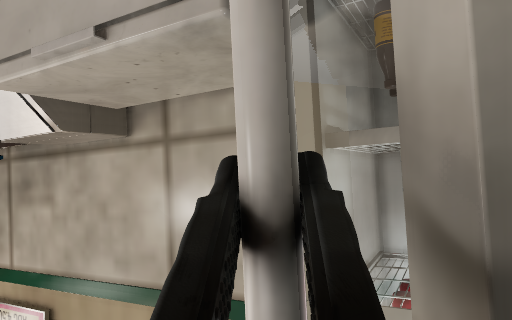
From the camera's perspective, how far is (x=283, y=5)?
0.129 meters

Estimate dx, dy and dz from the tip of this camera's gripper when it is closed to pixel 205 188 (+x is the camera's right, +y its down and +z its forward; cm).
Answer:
(-21.6, 11.3, 135.5)

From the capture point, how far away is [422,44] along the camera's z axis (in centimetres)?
11.6

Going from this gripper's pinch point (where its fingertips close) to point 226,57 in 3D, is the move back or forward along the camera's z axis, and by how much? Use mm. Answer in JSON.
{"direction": "forward", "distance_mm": 797}

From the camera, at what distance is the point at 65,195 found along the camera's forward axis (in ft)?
6.433

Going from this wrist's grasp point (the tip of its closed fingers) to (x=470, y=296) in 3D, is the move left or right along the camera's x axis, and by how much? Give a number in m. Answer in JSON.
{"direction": "right", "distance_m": 0.049}

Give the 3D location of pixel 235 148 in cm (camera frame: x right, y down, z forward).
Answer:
(-8.1, -4.5, 145.5)

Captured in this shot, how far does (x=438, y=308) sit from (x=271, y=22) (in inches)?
4.21

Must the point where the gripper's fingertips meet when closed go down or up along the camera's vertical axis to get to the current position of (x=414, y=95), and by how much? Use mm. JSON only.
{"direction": "up", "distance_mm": 26}

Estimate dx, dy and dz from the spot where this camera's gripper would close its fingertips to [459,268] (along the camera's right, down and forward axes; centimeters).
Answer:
(4.8, 2.5, -6.7)

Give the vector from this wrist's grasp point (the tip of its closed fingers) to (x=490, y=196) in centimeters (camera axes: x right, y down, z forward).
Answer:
(4.9, 0.4, -7.9)

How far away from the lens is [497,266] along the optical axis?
8.8 centimetres

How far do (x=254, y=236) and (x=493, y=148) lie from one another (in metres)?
0.074

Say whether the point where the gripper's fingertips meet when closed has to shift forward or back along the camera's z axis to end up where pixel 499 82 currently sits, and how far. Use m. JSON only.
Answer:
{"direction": "back", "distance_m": 0.078}

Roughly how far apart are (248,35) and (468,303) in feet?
0.341

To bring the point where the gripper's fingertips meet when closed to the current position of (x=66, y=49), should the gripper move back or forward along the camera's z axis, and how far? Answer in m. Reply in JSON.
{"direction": "forward", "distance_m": 0.731}

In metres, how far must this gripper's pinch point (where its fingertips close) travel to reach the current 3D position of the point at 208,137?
1.369

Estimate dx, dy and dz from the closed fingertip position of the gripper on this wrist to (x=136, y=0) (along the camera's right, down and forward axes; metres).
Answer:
(-0.273, -0.359, 0.649)

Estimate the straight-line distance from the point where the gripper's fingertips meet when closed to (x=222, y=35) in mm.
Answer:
708

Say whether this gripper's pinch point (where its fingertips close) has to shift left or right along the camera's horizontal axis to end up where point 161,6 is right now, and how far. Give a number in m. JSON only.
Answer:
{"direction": "left", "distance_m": 0.213}
